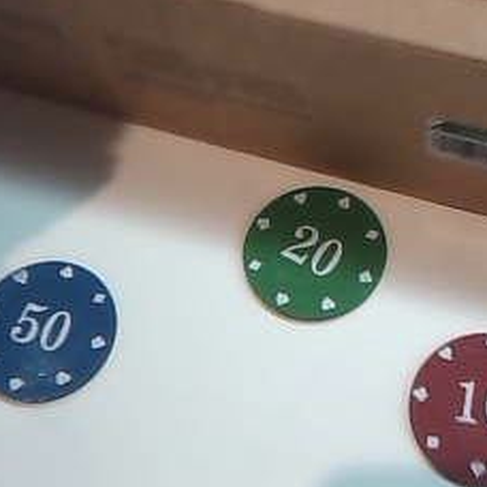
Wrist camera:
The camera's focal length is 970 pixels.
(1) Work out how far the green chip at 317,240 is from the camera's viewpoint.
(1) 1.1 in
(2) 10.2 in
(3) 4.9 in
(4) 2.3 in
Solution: 2
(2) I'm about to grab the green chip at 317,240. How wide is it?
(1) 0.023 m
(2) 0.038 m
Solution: 2
